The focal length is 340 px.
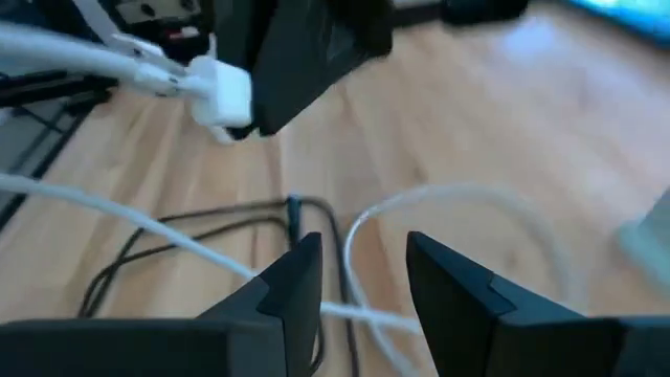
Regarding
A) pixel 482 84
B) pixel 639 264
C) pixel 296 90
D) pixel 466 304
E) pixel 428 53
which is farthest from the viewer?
pixel 428 53

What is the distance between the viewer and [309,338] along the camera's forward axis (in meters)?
0.079

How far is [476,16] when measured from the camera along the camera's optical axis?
139 millimetres

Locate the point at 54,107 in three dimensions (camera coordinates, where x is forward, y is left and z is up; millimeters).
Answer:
(509, 423, 124)

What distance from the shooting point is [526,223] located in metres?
0.249

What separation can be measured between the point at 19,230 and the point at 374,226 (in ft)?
1.099

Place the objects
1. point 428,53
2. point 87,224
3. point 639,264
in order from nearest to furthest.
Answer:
1. point 639,264
2. point 87,224
3. point 428,53

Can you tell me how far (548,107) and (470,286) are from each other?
0.349 meters

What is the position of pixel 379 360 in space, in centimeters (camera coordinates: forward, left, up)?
(19.6, -2.5, -9.9)

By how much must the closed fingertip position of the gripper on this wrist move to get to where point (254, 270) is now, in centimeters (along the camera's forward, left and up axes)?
(14.3, 7.0, -4.2)

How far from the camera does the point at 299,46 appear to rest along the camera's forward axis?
0.103 m

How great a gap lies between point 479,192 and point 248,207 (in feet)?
0.642

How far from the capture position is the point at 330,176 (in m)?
0.315

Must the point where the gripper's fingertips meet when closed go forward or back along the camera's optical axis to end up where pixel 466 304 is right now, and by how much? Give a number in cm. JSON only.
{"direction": "back", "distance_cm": 4.1}

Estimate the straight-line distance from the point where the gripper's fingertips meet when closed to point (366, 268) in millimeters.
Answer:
137

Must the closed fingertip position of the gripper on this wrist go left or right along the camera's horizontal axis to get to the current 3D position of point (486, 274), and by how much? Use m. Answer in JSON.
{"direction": "right", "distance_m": 0.023}

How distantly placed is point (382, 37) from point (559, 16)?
51.1cm

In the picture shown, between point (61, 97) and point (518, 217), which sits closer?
point (518, 217)

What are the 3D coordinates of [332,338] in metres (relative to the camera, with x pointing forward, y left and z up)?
(0.209, 0.002, -0.092)

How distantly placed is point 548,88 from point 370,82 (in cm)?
20.0

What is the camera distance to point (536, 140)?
1.020ft

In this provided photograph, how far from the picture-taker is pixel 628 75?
1.191ft

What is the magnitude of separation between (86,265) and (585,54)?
22.39 inches

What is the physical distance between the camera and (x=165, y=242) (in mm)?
285

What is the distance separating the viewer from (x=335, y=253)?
25.2cm

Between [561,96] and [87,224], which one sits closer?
[87,224]
